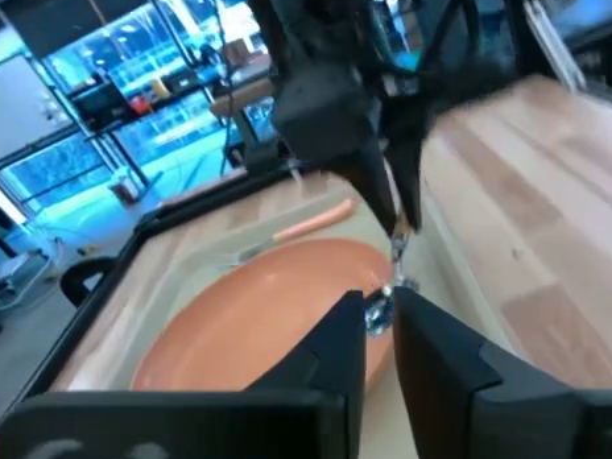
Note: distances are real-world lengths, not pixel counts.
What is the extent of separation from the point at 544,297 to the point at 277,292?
0.250 meters

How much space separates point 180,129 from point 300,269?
4.525 m

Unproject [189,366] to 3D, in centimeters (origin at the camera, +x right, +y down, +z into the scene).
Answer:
(-10.9, 12.8, 40.6)

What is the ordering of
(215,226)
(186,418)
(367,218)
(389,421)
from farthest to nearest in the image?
(215,226) > (367,218) > (389,421) > (186,418)

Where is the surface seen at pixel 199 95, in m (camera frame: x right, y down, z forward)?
(-1.085, -1.377, 4.481)

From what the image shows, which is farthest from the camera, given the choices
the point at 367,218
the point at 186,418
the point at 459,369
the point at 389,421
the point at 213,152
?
the point at 213,152

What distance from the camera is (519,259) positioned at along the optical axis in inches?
13.78

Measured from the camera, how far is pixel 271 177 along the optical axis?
772mm

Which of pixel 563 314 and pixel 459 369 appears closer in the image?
pixel 459 369

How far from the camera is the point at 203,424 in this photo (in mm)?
36

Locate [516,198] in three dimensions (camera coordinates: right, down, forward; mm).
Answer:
(214, -32, 420)

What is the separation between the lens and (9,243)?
15.097 ft

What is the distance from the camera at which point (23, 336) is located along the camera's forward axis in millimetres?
3160

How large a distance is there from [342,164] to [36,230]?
5.471m

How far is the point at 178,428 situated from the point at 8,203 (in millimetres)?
5697

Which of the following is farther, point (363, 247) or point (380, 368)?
point (363, 247)

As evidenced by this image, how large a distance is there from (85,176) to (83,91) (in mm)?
1020

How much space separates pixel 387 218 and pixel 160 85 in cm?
453.4

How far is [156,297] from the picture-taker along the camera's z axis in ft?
1.791

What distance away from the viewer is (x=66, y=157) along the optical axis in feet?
15.881

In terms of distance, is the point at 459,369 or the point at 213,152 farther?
the point at 213,152

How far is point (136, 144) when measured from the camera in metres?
4.697

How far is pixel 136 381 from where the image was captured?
0.386 metres
